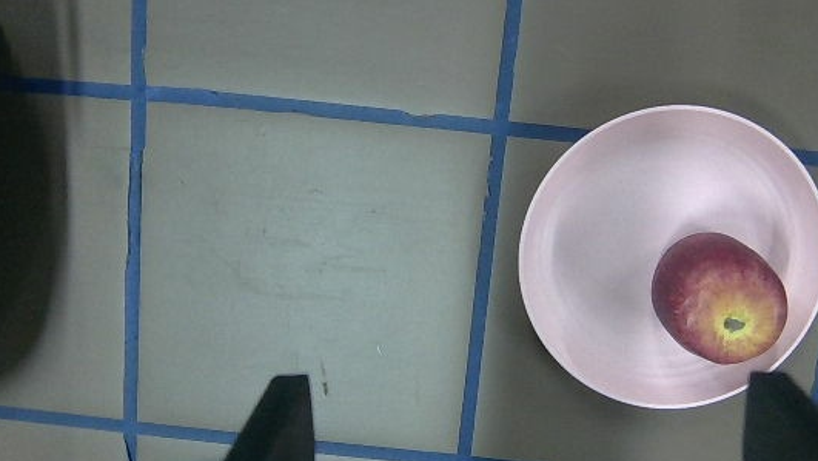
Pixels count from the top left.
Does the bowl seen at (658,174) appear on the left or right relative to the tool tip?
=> right
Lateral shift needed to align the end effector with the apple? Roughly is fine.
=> right: 12 centimetres
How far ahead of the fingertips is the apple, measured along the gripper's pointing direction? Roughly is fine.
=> roughly 25 centimetres
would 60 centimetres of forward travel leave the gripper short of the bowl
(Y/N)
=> N
